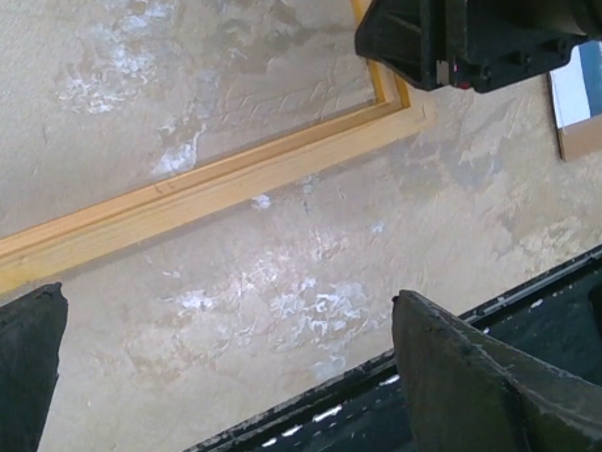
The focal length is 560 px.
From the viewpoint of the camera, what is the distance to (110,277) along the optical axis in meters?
0.261

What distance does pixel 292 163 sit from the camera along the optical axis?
0.949 ft

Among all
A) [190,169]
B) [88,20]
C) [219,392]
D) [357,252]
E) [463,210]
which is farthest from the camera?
[463,210]

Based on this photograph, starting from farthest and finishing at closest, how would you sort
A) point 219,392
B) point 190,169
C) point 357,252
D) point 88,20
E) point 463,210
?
point 463,210 → point 357,252 → point 219,392 → point 190,169 → point 88,20

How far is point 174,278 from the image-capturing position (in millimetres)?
274

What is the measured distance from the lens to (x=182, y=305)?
0.277m

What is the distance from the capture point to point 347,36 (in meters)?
0.296

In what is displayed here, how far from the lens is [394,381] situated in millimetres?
338

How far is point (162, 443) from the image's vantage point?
0.282 metres

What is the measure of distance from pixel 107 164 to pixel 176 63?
0.058m

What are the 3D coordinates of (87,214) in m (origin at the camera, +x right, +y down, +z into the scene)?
(-0.099, -0.005, 0.253)

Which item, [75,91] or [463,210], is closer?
[75,91]

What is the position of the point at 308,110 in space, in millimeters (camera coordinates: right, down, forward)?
(3, -60, 292)

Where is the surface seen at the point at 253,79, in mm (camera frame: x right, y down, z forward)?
(-24, -73, 278)

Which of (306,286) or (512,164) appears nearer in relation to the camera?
(306,286)

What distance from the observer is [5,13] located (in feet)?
0.751

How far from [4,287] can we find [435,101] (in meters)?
0.243

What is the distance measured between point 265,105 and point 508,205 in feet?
0.554

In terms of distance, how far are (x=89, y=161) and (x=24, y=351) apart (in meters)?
0.152

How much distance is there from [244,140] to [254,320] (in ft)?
0.304

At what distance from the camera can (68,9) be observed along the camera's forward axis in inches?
9.41

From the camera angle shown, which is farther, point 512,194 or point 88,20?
point 512,194

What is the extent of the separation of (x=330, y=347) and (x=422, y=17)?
0.179 meters
